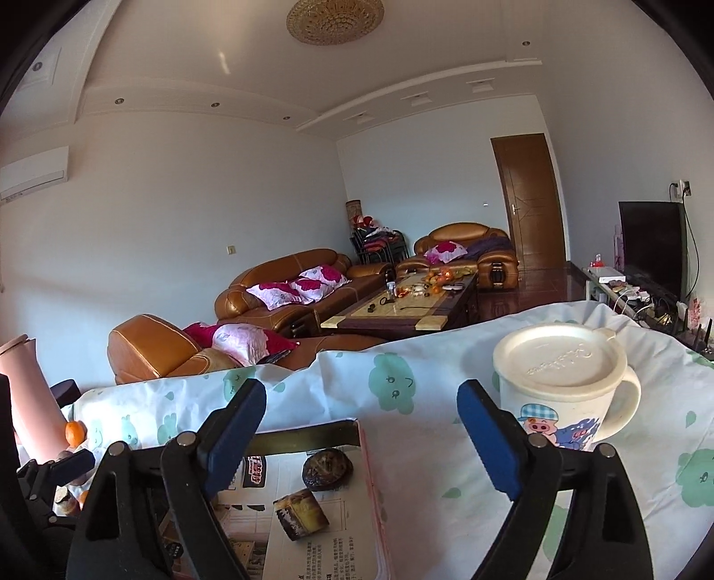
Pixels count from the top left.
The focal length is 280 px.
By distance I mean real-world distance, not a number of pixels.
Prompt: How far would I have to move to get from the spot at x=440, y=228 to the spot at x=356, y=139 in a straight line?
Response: 2.20 meters

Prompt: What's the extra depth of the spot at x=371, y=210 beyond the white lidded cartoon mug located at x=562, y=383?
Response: 4.36 meters

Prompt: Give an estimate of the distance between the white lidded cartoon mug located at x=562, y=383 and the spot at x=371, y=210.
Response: 4.68 meters

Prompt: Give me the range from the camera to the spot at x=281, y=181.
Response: 3.32 meters

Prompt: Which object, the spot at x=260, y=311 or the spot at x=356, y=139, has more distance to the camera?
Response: The spot at x=356, y=139

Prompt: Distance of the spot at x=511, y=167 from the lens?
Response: 3.29 meters

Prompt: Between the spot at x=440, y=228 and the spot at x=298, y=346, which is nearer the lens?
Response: The spot at x=298, y=346

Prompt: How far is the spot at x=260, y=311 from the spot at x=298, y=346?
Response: 0.86 meters

